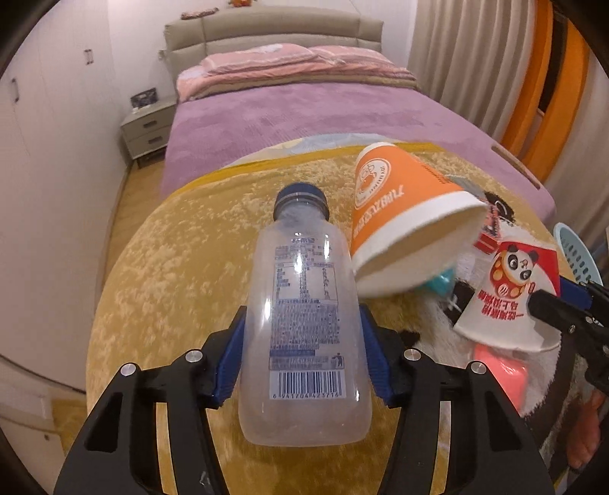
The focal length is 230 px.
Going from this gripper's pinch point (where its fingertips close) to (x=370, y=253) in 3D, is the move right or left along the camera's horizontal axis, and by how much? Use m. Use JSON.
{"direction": "right", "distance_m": 0.033}

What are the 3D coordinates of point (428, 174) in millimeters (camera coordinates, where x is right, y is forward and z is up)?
(75, 123, 47)

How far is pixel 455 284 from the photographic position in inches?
6.36

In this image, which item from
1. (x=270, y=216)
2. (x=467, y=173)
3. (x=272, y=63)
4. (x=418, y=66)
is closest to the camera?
(x=270, y=216)

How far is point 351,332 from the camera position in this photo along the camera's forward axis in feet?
0.299

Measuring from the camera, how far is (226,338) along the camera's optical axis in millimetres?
86

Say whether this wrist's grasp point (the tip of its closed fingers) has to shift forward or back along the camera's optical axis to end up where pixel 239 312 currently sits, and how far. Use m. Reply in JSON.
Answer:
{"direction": "back", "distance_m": 0.026}

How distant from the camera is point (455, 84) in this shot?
139.5 centimetres

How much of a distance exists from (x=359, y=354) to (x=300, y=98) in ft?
3.737

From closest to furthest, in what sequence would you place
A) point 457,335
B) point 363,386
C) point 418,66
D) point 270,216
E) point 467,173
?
point 363,386
point 457,335
point 270,216
point 467,173
point 418,66

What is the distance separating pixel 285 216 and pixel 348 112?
909mm

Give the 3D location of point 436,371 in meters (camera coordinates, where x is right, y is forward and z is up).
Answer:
(0.045, 0.063, -0.040)

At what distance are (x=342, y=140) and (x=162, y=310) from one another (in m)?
0.272

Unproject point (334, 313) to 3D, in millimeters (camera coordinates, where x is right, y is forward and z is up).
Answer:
(12, 95, -25)

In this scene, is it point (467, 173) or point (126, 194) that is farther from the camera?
point (126, 194)

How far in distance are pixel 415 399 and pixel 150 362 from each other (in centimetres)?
15.5

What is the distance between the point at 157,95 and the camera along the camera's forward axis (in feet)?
4.461

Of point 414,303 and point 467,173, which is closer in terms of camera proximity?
point 414,303

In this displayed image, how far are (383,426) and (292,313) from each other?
0.096 meters

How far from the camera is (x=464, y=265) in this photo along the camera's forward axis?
0.171m

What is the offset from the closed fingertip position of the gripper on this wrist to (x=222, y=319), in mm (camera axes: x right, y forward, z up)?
(-53, 11, -8)

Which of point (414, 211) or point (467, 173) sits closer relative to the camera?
point (414, 211)

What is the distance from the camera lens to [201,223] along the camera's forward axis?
18.3cm

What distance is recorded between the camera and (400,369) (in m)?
0.070

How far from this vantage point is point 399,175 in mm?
131

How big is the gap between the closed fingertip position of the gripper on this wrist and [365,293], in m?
0.037

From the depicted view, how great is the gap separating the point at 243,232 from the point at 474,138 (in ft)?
4.333
